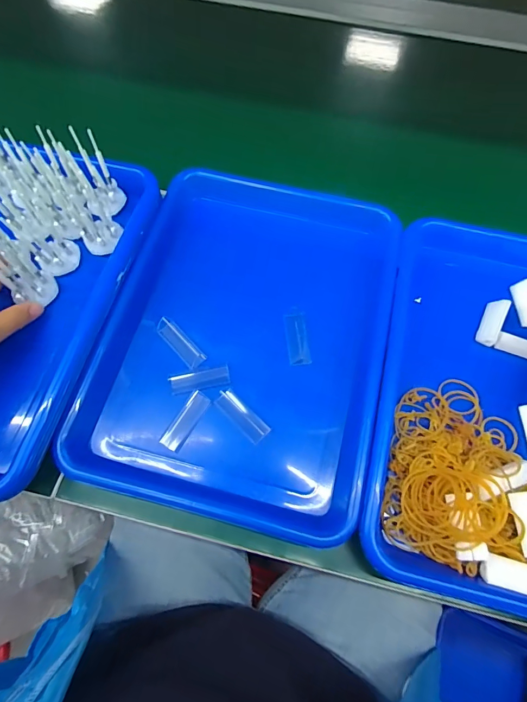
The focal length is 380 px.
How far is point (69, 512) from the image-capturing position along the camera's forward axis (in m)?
0.71

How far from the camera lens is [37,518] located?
27.31 inches

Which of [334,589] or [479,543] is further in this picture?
[334,589]

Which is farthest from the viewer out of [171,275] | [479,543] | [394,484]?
[171,275]

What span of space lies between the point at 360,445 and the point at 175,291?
0.747 feet

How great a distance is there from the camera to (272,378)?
1.135ft

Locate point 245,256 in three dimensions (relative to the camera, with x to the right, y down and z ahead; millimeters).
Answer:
(-20, -101, 404)

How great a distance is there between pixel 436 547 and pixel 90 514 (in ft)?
2.21

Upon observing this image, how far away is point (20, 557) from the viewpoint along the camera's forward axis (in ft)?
2.17

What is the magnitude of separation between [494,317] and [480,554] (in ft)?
0.68

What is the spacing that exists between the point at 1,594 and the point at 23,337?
1.891 feet

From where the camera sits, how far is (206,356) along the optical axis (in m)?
0.35

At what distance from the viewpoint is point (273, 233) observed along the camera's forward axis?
0.41m

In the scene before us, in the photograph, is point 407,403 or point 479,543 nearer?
point 479,543

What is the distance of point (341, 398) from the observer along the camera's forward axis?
33.7 cm

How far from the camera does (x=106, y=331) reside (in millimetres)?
336

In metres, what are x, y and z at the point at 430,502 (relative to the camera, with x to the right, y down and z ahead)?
(0.128, 0.116, 0.290)

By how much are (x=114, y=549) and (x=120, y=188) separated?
1.289ft

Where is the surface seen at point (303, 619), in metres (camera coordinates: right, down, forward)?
(0.045, 0.301, 0.421)

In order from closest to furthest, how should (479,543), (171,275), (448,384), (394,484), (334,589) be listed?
(479,543)
(394,484)
(448,384)
(171,275)
(334,589)

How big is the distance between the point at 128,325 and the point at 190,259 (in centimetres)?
9.6

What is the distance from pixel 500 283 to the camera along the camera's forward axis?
0.38 m

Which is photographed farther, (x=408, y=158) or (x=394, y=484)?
(x=408, y=158)
